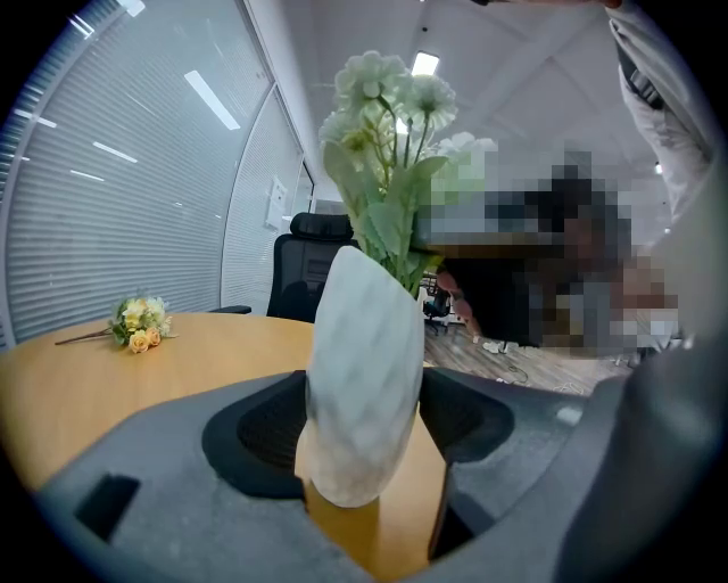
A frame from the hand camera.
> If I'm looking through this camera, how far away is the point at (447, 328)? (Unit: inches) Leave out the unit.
124.3
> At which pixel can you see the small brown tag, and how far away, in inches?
Can't see any small brown tag
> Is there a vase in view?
Yes
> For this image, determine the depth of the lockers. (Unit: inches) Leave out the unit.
No lockers visible
